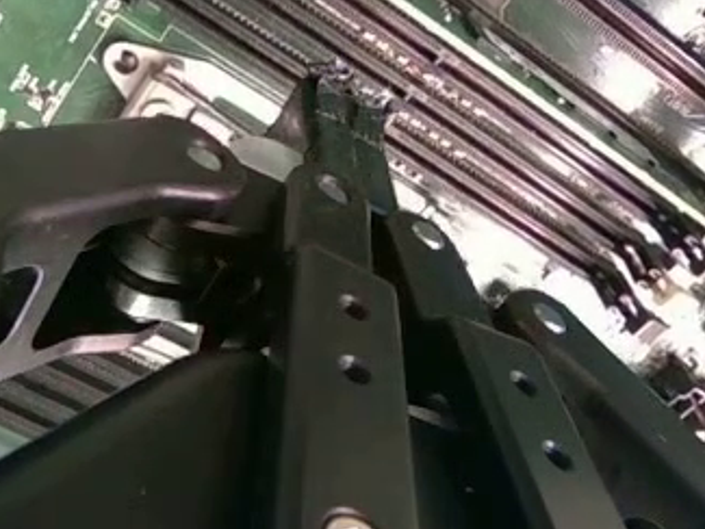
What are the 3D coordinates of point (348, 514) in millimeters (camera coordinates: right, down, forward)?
(-1, 20, 70)

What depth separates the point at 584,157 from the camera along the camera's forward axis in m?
0.200

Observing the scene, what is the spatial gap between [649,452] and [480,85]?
102 millimetres

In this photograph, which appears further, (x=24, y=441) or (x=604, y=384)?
(x=24, y=441)

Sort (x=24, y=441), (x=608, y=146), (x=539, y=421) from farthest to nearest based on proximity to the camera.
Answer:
(x=24, y=441) → (x=608, y=146) → (x=539, y=421)

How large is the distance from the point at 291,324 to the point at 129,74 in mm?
109

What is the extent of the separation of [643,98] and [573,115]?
0.016 meters

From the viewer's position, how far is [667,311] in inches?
8.17

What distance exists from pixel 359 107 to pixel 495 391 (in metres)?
0.075

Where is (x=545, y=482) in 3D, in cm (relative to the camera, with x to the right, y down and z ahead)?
(1.7, 2.0, 8.3)

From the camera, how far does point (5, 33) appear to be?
17.2 centimetres

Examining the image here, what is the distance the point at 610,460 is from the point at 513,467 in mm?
29

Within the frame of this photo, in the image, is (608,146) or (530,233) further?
(530,233)

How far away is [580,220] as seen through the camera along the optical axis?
20.9cm

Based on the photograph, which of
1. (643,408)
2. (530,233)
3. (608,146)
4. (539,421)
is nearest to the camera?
(539,421)

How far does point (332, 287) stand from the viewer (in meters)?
0.098

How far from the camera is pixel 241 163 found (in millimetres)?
119

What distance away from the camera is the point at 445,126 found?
190 millimetres

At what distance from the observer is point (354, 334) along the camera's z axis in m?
0.092

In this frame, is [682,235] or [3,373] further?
[682,235]

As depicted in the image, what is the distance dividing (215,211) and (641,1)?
0.385 feet

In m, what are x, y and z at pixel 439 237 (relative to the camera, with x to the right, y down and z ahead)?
(0.013, -0.004, 0.131)

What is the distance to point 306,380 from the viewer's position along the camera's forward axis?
8.2cm
